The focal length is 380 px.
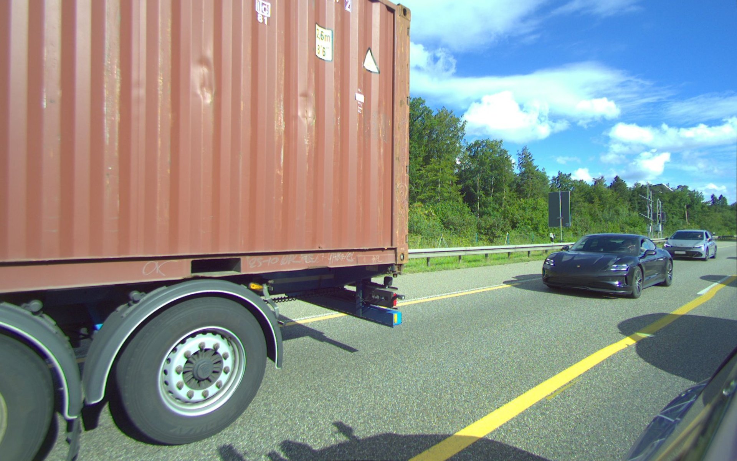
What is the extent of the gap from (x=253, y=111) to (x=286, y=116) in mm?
275

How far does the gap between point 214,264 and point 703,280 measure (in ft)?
44.7

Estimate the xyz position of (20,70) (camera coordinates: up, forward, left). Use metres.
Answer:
(0.80, 2.02, 1.82)

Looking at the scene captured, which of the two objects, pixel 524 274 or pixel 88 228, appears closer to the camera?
pixel 88 228

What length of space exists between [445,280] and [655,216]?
40.9 metres

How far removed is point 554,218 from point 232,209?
23.2 metres

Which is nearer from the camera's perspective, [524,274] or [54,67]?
[54,67]

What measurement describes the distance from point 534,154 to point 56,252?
82550mm

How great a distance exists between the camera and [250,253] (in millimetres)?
2942

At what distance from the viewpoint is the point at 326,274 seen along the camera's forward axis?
4545mm

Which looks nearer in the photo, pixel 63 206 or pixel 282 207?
pixel 63 206

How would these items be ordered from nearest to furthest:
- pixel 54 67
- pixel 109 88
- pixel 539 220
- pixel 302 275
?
pixel 54 67
pixel 109 88
pixel 302 275
pixel 539 220

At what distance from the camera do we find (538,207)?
4138 centimetres

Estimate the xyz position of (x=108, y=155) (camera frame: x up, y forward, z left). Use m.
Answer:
(0.41, 2.29, 1.53)

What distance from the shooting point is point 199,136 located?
8.70ft

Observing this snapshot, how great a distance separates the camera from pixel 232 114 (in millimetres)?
2801

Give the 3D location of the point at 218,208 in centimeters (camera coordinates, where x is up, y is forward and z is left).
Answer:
(13, 276, 105)

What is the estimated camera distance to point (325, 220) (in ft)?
11.0

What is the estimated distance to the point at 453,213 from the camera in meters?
31.8

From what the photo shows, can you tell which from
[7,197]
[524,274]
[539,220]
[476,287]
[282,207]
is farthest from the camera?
[539,220]

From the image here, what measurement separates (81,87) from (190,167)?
717mm

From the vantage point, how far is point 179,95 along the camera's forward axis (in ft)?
8.26

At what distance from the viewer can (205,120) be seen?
8.73 feet
